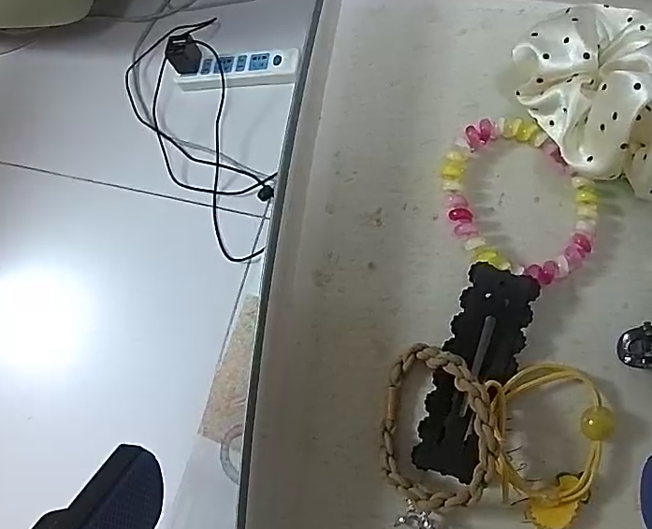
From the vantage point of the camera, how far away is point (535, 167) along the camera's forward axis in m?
0.230

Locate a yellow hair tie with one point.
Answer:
(549,441)

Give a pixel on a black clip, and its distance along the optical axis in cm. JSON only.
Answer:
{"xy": [484, 366], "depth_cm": 20.6}

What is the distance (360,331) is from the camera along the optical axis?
8.95 inches

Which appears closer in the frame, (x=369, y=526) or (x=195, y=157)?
(x=369, y=526)

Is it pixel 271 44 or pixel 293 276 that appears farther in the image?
pixel 271 44

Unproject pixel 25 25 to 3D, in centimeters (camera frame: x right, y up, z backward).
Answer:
(-58.9, 45.5, -93.5)

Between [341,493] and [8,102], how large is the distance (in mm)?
1199

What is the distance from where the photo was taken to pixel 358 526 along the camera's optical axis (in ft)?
0.678

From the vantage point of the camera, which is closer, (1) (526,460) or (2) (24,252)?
(1) (526,460)

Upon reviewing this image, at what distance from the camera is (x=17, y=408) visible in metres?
0.901

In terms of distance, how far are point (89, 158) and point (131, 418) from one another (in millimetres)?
470

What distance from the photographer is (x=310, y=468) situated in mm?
217

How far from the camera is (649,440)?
193 mm

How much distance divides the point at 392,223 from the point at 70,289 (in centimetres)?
84.2

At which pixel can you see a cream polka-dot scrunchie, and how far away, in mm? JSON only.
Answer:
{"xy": [601, 95], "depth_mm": 179}

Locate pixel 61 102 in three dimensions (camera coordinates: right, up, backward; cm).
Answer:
(-53.8, 32.4, -104.2)

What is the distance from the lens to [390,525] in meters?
0.205

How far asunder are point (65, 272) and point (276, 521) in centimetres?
85.7

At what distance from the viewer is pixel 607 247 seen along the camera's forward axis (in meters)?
0.216

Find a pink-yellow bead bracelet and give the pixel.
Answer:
(521, 207)

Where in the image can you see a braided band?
[432, 422]
